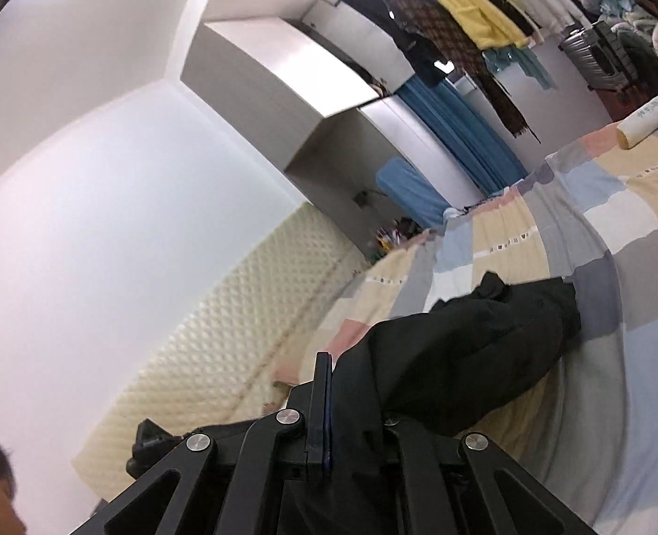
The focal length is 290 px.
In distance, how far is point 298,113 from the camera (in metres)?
1.25

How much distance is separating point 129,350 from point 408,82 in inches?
90.70

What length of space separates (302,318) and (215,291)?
1.270 feet

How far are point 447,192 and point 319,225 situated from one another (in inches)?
32.02

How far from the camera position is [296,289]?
1.26 m

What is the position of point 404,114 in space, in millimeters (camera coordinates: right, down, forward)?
(511, -1055, 1722)

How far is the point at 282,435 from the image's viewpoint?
0.242ft

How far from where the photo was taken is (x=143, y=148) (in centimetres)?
119.3

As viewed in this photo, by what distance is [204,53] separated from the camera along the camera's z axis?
1183 mm

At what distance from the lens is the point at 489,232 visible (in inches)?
30.27

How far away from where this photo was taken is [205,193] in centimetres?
131.7

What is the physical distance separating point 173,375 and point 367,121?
153.7 cm

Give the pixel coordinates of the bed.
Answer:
(613, 254)

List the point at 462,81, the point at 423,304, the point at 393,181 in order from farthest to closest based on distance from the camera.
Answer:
the point at 462,81
the point at 393,181
the point at 423,304

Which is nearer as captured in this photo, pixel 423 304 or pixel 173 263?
pixel 423 304

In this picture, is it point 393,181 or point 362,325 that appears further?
point 393,181

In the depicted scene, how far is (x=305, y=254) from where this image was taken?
1.36 meters

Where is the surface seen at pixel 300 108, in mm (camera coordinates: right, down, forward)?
(-136, -764, 1227)
